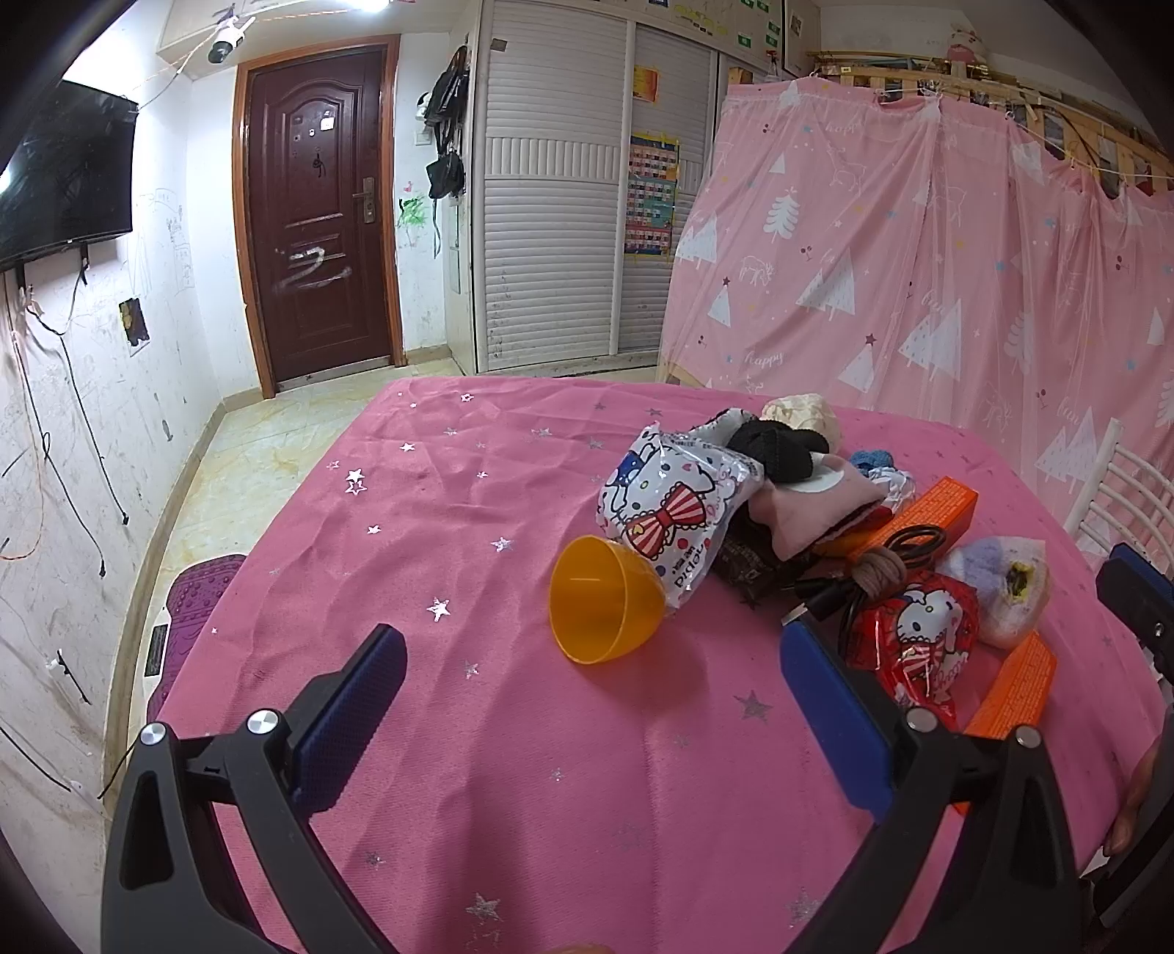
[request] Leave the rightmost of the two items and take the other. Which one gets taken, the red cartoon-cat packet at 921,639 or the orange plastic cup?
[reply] the orange plastic cup
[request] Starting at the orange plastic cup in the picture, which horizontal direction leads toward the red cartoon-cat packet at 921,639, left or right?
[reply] right
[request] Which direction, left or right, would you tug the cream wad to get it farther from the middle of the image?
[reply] right
